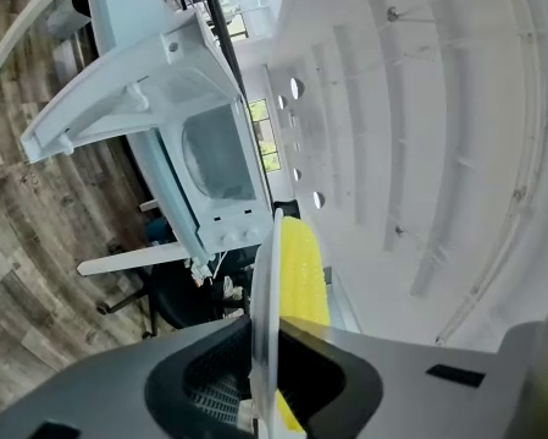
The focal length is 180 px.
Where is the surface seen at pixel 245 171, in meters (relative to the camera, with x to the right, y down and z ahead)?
(-0.082, -0.142, 0.533)

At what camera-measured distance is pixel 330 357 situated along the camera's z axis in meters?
0.060

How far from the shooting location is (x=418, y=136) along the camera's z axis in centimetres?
261.5

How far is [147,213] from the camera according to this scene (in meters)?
1.280

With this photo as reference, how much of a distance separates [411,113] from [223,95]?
3661mm

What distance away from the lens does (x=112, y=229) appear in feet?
2.981

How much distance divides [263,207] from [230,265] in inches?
33.74

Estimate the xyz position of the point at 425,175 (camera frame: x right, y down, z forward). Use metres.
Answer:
(2.607, -0.774, 2.704)

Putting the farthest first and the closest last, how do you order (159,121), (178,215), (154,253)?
(154,253)
(178,215)
(159,121)

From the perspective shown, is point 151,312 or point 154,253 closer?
point 154,253

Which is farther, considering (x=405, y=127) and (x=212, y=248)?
(x=405, y=127)

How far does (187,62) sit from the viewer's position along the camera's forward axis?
0.386 ft

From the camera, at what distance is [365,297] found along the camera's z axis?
4572 millimetres

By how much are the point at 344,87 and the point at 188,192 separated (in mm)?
4917

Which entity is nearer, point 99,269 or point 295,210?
point 99,269

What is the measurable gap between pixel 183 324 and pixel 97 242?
676 millimetres

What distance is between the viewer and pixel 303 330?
80 mm

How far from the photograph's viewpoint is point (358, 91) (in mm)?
3509

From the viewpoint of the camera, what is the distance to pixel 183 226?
1.740 feet

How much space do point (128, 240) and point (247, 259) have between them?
84.4cm

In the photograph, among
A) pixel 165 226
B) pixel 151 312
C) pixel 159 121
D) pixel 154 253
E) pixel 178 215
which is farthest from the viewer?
pixel 165 226

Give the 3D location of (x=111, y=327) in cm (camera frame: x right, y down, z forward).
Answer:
(-88.3, 58.8, 70.0)

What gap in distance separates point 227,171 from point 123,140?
49.13 inches
